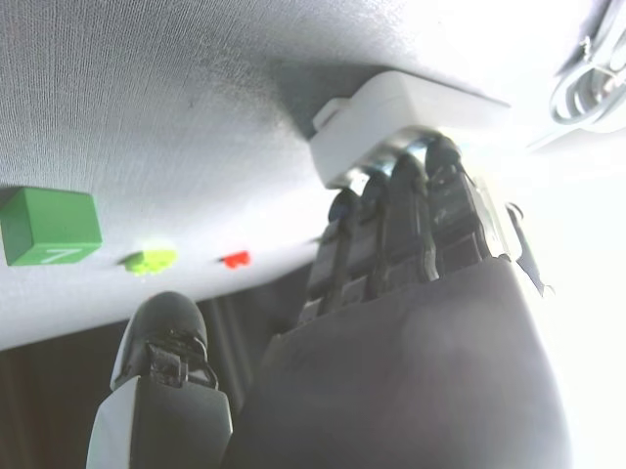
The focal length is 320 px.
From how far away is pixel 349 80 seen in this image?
0.165m

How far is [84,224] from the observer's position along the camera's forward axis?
0.159 m

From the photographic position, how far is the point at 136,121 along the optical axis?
0.133 metres

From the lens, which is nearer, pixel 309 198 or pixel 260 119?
pixel 260 119

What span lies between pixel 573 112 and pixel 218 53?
1.059 feet

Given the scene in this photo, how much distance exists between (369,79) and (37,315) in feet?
1.383

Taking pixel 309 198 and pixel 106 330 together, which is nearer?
pixel 309 198

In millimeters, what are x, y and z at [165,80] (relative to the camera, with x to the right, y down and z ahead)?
(-63, -63, 119)

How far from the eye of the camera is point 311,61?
14.0cm

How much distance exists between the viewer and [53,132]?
119 mm

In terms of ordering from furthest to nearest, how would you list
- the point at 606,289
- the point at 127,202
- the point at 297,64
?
the point at 606,289 → the point at 127,202 → the point at 297,64

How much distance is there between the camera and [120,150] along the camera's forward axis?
146 millimetres

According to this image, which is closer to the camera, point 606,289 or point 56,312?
point 56,312

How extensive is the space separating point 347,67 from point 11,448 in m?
0.708

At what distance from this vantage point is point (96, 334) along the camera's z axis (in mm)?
583

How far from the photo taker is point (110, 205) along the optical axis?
189 mm

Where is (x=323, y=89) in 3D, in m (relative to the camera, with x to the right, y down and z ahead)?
(-0.006, -0.081, 0.163)

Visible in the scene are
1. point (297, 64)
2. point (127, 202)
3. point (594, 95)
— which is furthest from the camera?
point (594, 95)

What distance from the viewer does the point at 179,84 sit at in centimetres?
12.3

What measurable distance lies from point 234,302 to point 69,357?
0.344 meters

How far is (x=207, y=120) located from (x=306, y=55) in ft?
0.178

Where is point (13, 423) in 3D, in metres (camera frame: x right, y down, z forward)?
(-0.495, 0.268, 0.476)

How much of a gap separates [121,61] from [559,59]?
0.914ft
